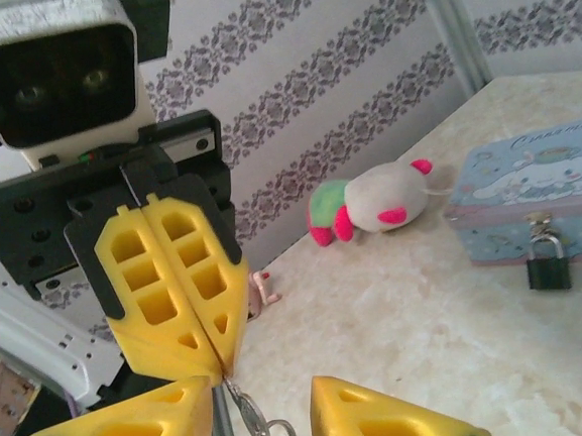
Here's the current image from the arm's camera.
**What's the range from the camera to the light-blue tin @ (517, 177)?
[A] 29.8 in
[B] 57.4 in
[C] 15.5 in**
[C]

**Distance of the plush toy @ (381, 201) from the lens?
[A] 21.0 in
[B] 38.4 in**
[A]

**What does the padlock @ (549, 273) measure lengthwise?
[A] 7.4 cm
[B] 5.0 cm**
[B]

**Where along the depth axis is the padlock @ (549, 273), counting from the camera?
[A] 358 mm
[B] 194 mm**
[A]

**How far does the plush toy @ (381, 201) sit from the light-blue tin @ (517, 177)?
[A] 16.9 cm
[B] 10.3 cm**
[A]

